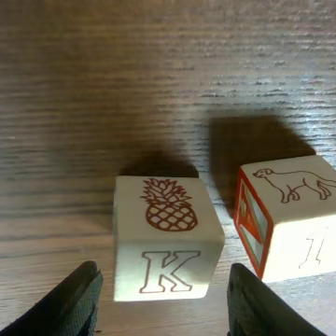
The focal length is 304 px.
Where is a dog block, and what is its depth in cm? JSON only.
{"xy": [304, 219], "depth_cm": 8.6}
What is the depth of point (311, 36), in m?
0.09
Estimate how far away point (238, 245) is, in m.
0.14
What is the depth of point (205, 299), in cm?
15.5
